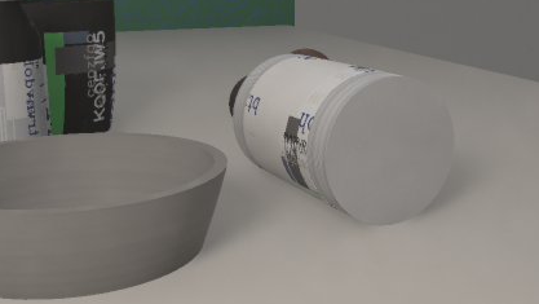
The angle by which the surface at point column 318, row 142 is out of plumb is 10°.
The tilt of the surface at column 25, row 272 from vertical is 19°.
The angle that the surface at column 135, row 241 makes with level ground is 72°.
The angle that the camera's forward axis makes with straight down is 77°.
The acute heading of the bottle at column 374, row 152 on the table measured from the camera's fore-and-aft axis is 25°.
